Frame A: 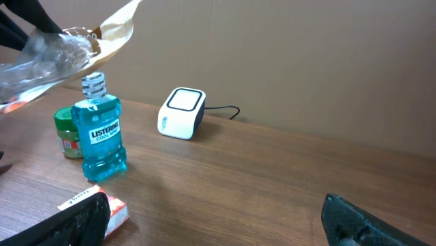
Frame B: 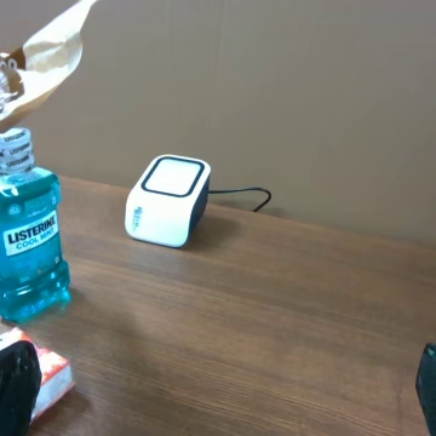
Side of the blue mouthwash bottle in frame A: left.
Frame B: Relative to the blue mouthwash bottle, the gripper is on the right.
